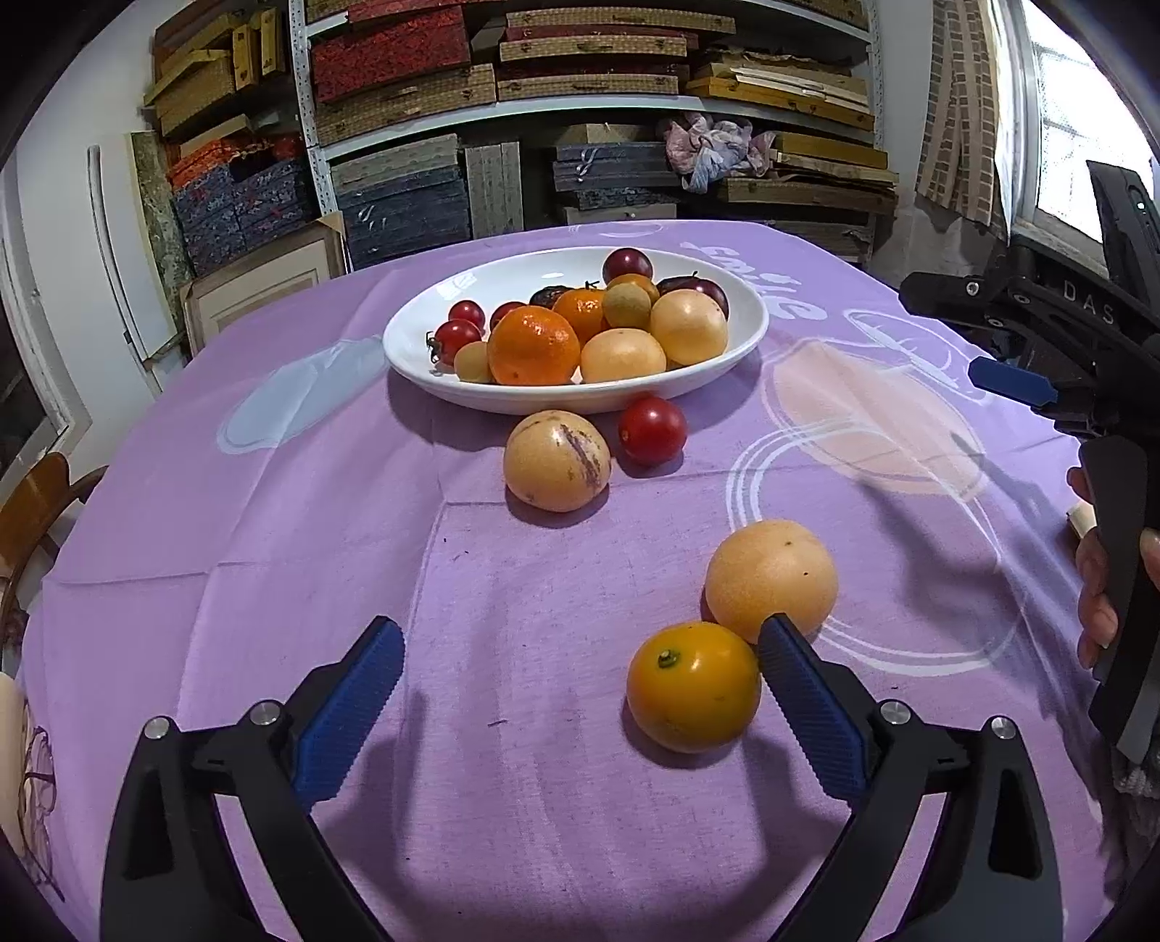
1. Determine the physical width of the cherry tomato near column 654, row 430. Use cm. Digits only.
3.1
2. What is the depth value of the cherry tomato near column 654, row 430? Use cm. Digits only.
19.0
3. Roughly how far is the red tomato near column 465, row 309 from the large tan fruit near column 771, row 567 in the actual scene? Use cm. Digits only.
26.3
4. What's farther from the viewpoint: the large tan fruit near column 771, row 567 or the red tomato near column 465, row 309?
red tomato
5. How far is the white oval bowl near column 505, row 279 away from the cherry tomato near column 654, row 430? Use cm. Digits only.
24.7
